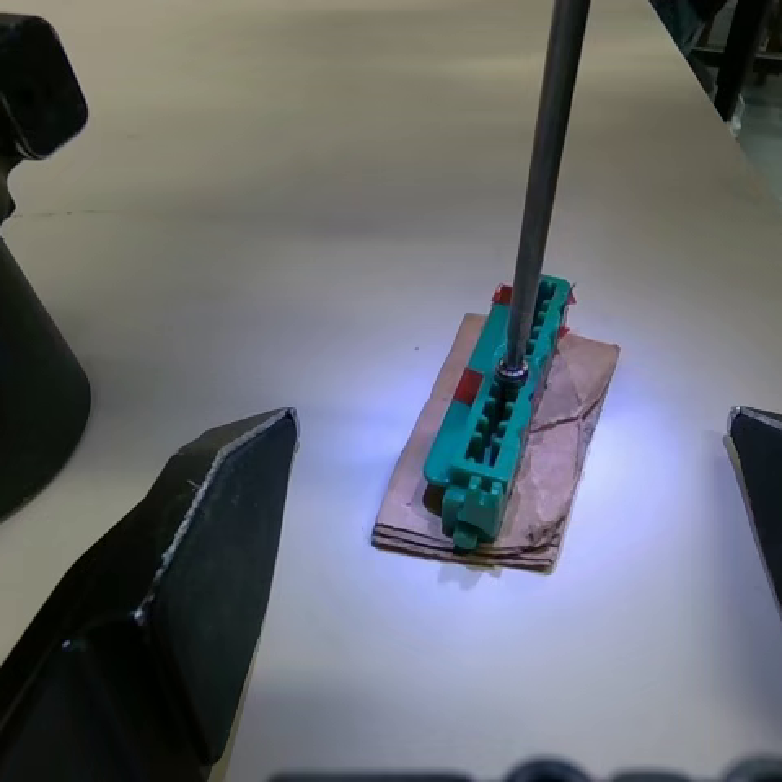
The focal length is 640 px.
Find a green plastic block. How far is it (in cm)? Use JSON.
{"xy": [478, 443], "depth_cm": 9.0}
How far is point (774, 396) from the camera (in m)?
0.111
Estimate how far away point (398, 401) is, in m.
0.112
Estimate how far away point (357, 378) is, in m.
0.115
